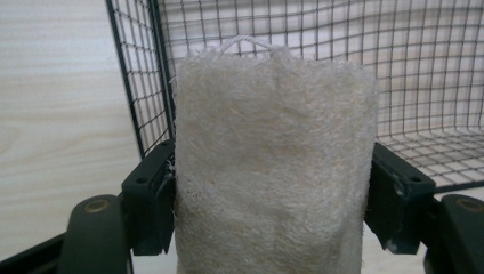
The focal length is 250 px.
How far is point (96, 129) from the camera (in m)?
0.195
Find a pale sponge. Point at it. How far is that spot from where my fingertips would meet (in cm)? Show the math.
Where the fingertips would meet: pixel (263, 153), depth: about 11.4 cm
Pale sponge: pixel (276, 113), depth: about 6.1 cm
Forward = object depth - fingertip depth = 6.1 - 11.4 = -5.3 cm
Right of the fingertips: about -0.1 cm
Down from the fingertips: about -1.3 cm
Straight-line distance = sqrt(forward^2 + right^2 + down^2) = sqrt((-5.3)^2 + (-0.1)^2 + (-1.3)^2) = 5.5 cm
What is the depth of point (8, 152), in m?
0.191
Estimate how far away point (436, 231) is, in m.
0.064
